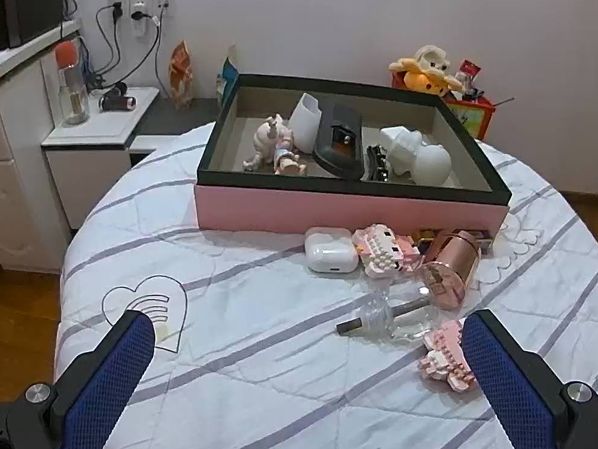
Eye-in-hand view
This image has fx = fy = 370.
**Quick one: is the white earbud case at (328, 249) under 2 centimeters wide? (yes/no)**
No.

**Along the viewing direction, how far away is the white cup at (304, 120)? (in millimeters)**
Roughly 406 millimeters.

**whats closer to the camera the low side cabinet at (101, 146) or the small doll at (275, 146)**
The small doll.

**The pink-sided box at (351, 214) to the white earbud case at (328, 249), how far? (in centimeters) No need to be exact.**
Roughly 4 centimeters.

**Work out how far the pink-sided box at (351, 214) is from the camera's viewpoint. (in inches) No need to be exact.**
Roughly 12 inches.

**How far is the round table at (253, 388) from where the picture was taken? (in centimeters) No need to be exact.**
Roughly 21 centimeters.

